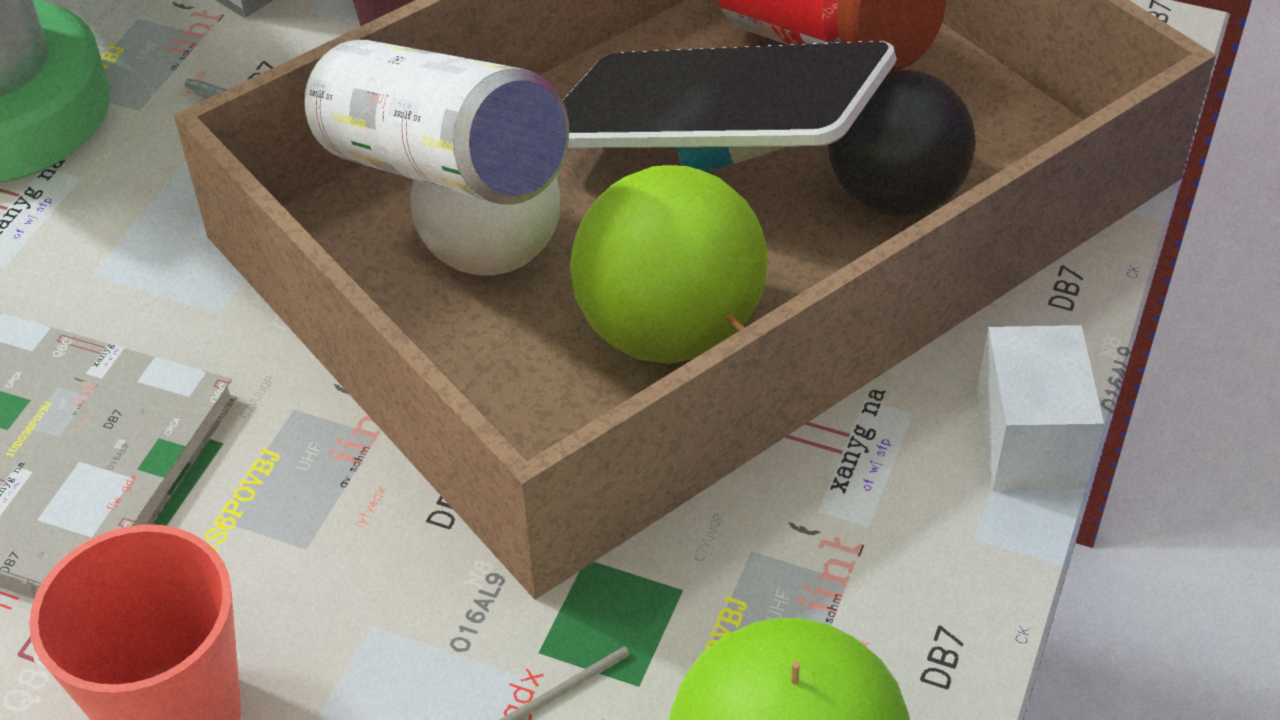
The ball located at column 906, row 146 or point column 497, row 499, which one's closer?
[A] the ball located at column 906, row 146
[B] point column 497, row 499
[B]

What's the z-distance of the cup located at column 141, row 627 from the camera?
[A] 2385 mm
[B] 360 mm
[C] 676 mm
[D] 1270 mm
[C]

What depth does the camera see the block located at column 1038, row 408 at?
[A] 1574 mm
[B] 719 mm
[B]

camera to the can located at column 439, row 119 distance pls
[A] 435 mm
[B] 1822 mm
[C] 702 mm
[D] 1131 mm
[C]

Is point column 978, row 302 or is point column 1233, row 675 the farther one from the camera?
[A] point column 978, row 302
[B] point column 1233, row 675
[B]

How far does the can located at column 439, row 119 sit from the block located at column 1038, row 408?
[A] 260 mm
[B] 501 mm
[A]

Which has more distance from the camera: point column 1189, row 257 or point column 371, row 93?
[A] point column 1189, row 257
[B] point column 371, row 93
[A]

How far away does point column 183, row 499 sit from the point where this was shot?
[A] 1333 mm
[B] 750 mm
[B]

